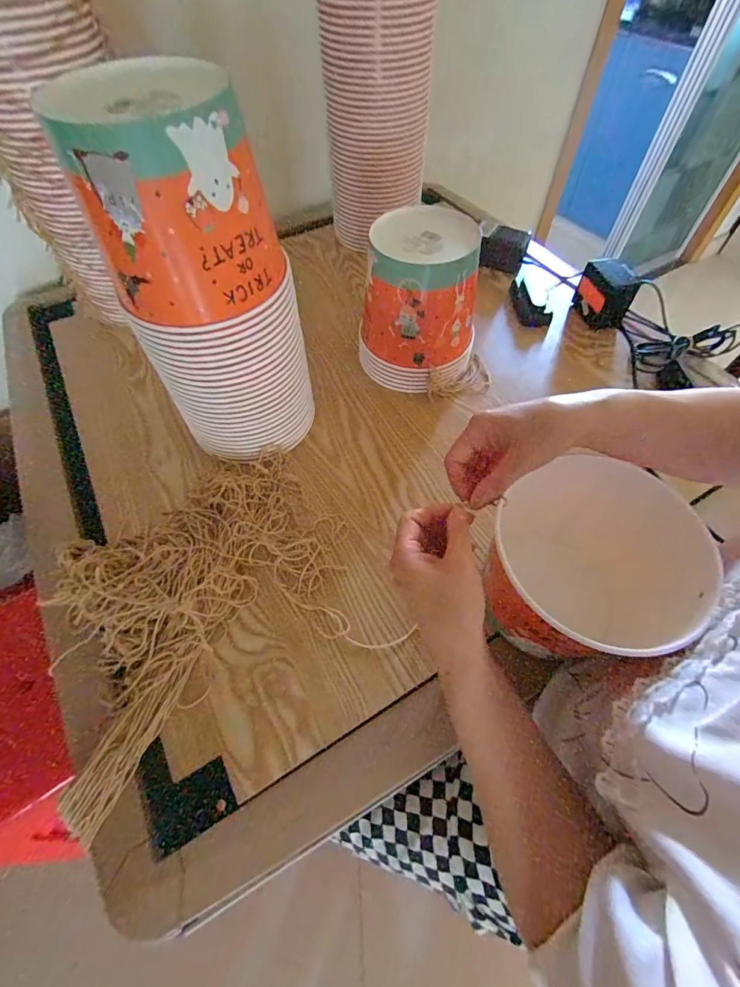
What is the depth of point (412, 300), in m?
0.463
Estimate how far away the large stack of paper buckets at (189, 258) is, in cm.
40.6
